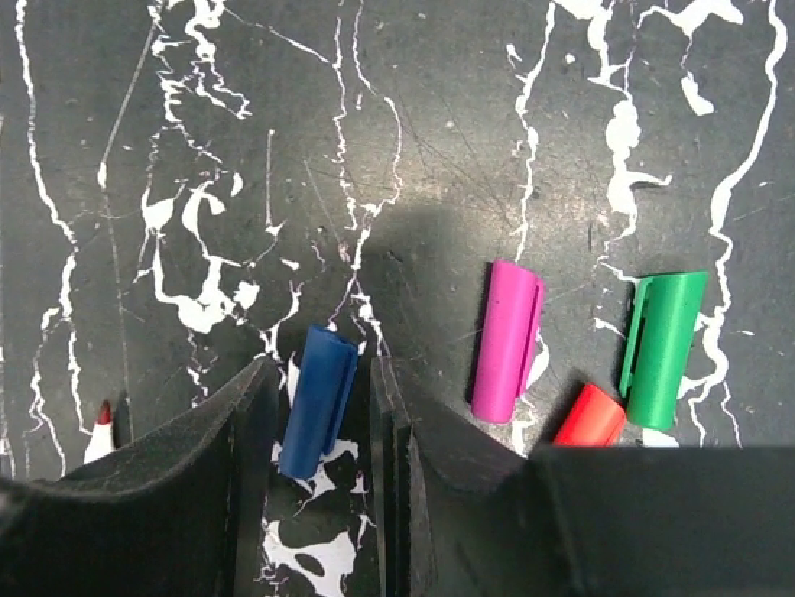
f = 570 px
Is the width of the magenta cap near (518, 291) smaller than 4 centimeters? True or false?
true
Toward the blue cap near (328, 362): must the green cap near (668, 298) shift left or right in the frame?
left
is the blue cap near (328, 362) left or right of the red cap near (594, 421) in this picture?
left
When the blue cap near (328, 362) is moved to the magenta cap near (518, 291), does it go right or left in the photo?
right
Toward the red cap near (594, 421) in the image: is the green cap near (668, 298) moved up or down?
down
